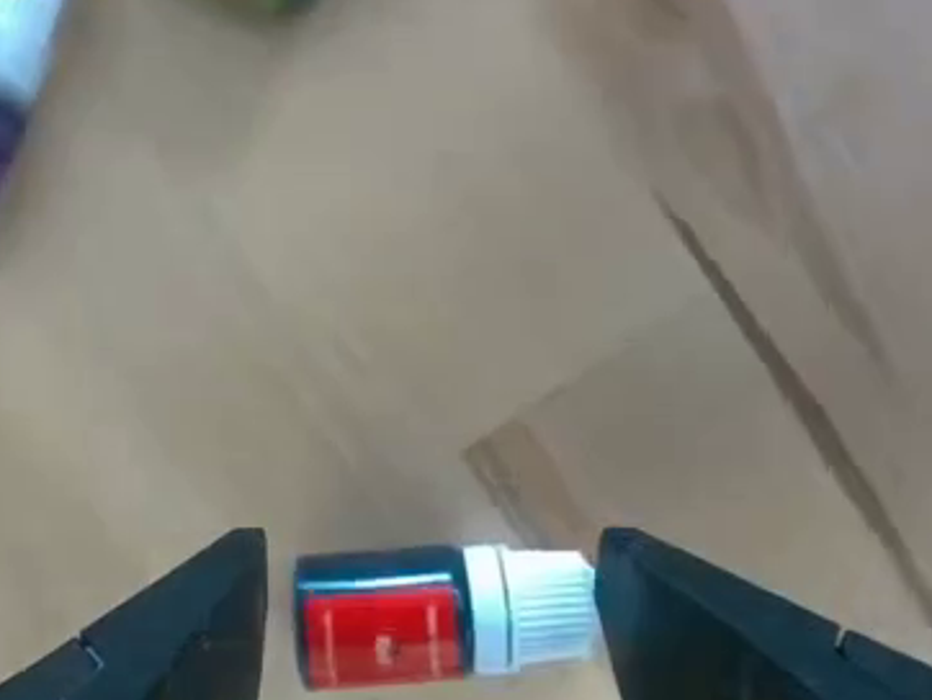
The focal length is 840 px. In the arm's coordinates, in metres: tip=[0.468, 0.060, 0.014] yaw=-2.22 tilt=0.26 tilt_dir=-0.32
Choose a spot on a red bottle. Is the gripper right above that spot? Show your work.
Red bottle: pixel (441, 611)
Where the gripper would land: (454, 560)
Error right in the image ≈ -0.002 m
Error up in the image ≈ -0.006 m
Image right, in the arm's axes = (cos(yaw), sin(yaw)) = (cos(-2.22), sin(-2.22)) = (-0.605, -0.797)
Image up, in the arm's axes = (-sin(yaw), cos(yaw)) = (0.797, -0.605)
Move = error right × image right + error up × image up = -0.002 × (-0.605, -0.797) + (-0.006) × (0.797, -0.605) = (-0.004, 0.005) m
New position = tip + move = (0.468, 0.060) + (-0.004, 0.005) = (0.464, 0.065) m
Length of the move = √((-0.004)² + 0.005²) = 0.006 m
Lined up (within 0.02 m)? 0.006 < 0.02, so yes
